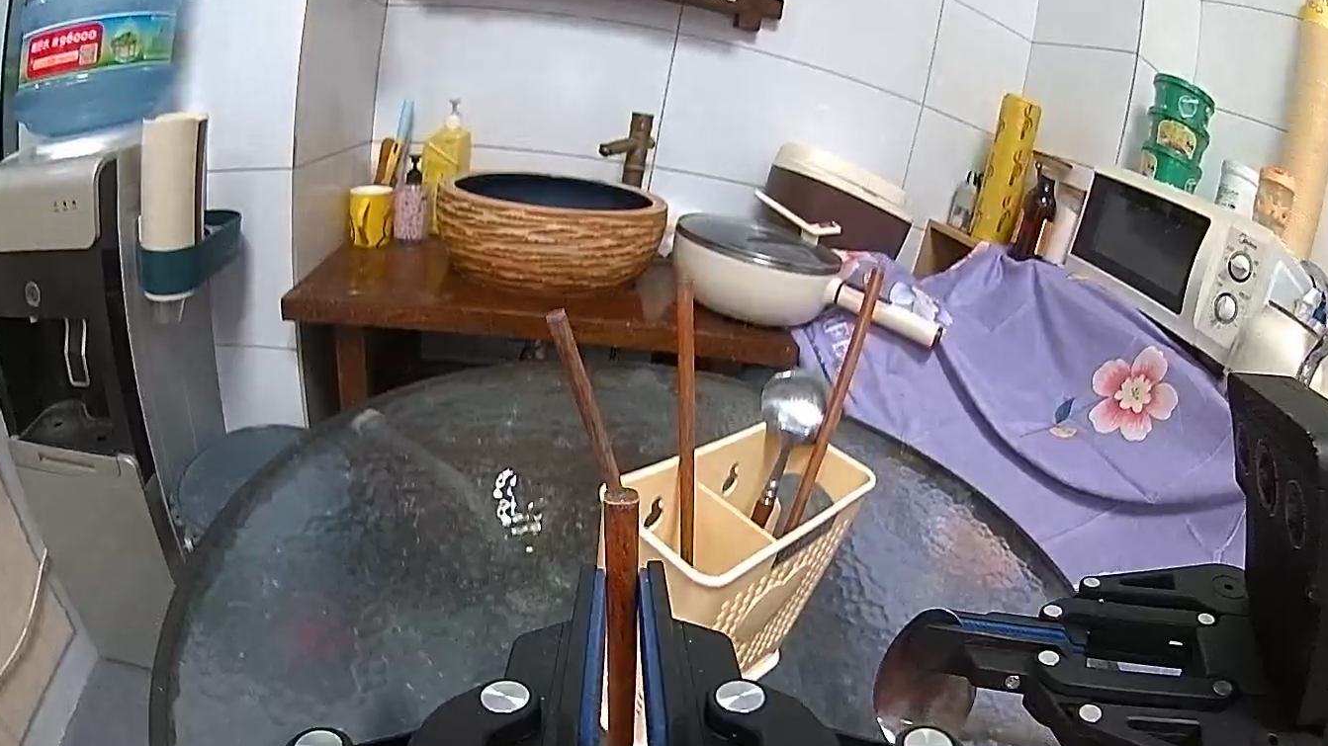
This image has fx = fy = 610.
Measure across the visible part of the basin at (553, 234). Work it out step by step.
True size: about 36.0 cm
Edge pixels: (435, 233), (664, 233)
Size in pixels = 664 - 435 = 229 px
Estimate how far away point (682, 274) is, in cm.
94.7
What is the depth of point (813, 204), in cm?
102.2
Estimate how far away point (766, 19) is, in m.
1.032
